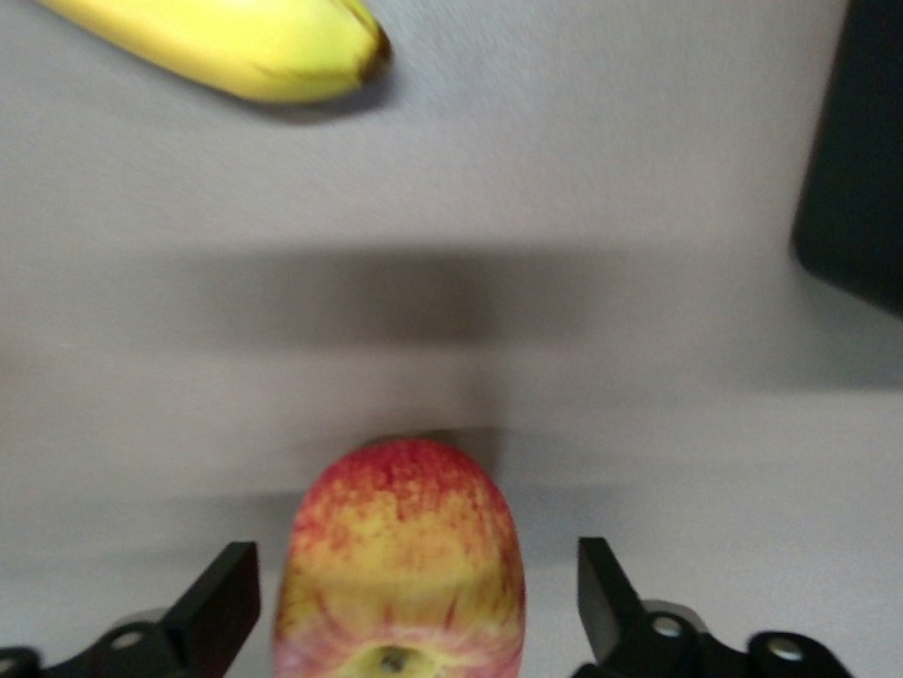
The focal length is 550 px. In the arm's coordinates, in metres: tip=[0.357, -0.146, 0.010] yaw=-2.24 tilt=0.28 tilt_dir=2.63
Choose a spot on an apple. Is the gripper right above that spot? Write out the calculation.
Apple: pixel (402, 575)
Spot straight below the gripper: (422, 509)
Error right in the image ≈ -0.003 m
Error up in the image ≈ 0.027 m (measured in the arm's xy plane; from this camera angle, the point appears below the landing spot)
Image right, in the arm's axes = (cos(yaw), sin(yaw)) = (cos(-2.24), sin(-2.24)) = (-0.620, -0.784)
Image up, in the arm's axes = (-sin(yaw), cos(yaw)) = (0.784, -0.620)
Move = error right × image right + error up × image up = -0.003 × (-0.620, -0.784) + 0.027 × (0.784, -0.620) = (0.023, -0.014) m
Target = tip + move = (0.357, -0.146) + (0.023, -0.014) = (0.380, -0.160) m
Length of the move = √(0.023² + (-0.014)²) = 0.027 m
Lined up (within 0.02 m)? 0.027 ≥ 0.02, so no
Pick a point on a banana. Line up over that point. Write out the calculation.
Banana: pixel (258, 50)
Spot straight below the gripper: (422, 509)
Error right in the image ≈ -0.027 m
Error up in the image ≈ 0.133 m
Image right, in the arm's axes = (cos(yaw), sin(yaw)) = (cos(-2.24), sin(-2.24)) = (-0.620, -0.784)
Image up, in the arm's axes = (-sin(yaw), cos(yaw)) = (0.784, -0.620)
Move = error right × image right + error up × image up = -0.027 × (-0.620, -0.784) + 0.133 × (0.784, -0.620) = (0.121, -0.061) m
Target = tip + move = (0.357, -0.146) + (0.121, -0.061) = (0.478, -0.207) m
Length of the move = √(0.121² + (-0.061)²) = 0.136 m
Already lined up (within 0.02 m)? 0.136 ≥ 0.02, so no
